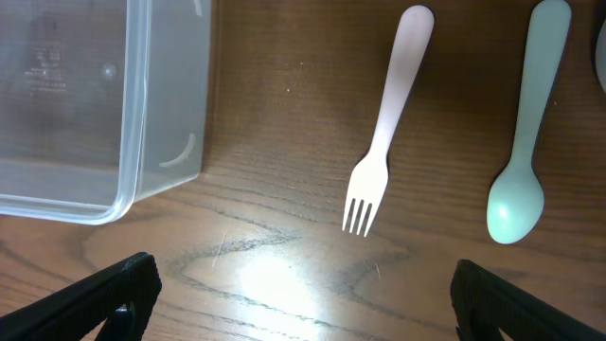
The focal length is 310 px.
If a robot misplaced the pale pink plastic fork at pixel (366, 188) onto the pale green spoon at pixel (516, 198)'s location, which direction in the image fixes it, left or right?
(A) left (B) right
-> (A) left
To shrink the gap between the pale pink plastic fork at pixel (366, 188) and the pale green spoon at pixel (516, 198), which way in the picture should the pale pink plastic fork at pixel (366, 188) be slid, right or left?
(A) right (B) left
-> (A) right
